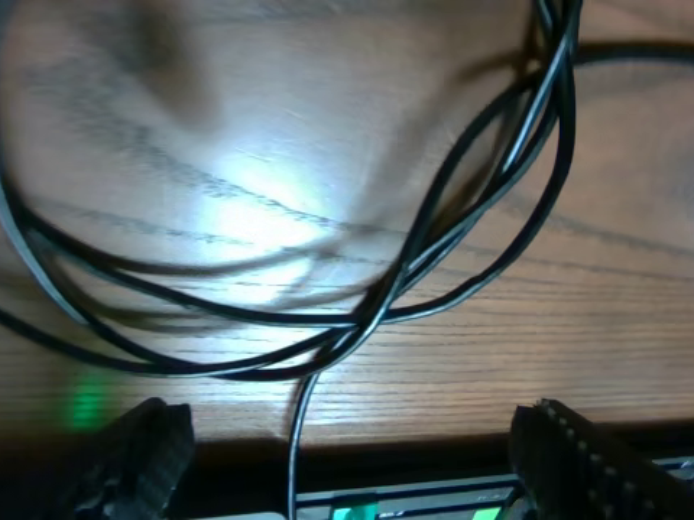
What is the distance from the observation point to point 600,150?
16.3 cm

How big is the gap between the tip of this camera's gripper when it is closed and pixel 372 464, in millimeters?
162

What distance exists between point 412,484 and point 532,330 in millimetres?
99

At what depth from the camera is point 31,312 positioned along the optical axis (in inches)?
6.38

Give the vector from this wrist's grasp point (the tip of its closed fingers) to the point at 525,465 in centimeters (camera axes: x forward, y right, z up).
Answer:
(0.7, 3.9, -1.2)

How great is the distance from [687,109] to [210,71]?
158 mm

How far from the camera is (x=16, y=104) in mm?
125

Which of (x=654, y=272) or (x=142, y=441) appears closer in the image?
(x=142, y=441)

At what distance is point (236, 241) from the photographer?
0.524 ft

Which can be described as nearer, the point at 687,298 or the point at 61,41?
the point at 61,41

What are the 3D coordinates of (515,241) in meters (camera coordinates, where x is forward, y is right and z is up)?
(0.174, 0.063, 0.007)

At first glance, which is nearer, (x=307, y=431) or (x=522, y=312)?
(x=522, y=312)

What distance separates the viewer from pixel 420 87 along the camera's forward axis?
0.140m

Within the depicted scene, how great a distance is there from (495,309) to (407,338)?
0.040 m

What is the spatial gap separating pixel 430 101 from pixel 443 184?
0.027 m

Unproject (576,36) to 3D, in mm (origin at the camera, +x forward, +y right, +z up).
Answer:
(136, 67, 66)

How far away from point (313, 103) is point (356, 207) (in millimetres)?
38

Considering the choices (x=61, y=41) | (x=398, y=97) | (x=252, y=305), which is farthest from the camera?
(x=252, y=305)

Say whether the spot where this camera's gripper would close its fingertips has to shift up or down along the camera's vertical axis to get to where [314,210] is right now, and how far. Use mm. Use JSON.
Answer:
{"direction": "up", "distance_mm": 51}

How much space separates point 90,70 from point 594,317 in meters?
0.217

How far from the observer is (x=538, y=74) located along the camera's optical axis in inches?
5.57

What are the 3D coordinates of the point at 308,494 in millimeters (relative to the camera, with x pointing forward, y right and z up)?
(221, -18, -111)

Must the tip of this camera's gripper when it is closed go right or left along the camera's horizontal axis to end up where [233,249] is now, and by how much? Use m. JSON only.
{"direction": "left", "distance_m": 0.039}

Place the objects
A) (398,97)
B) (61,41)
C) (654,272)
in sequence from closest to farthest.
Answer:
1. (61,41)
2. (398,97)
3. (654,272)

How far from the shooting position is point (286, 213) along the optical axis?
0.515 ft

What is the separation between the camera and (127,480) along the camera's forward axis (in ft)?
0.261

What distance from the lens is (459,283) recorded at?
0.616ft
